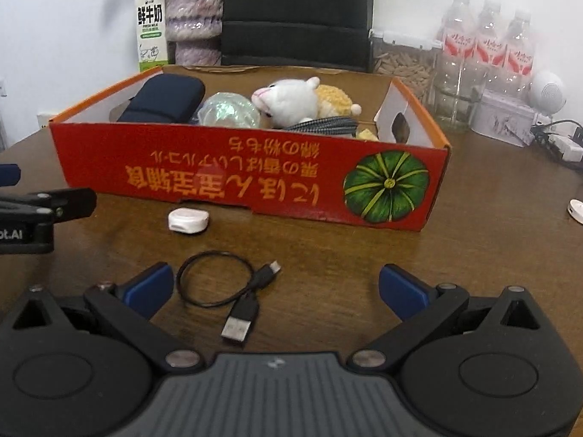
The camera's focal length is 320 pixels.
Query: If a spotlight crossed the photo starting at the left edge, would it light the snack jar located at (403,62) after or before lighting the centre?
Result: After
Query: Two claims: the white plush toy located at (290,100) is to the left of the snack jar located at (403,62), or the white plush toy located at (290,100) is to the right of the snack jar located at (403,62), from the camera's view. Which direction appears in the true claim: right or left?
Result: Left
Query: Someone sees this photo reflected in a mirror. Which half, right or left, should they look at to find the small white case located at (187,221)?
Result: Right
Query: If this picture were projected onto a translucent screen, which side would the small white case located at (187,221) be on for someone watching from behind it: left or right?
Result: Right
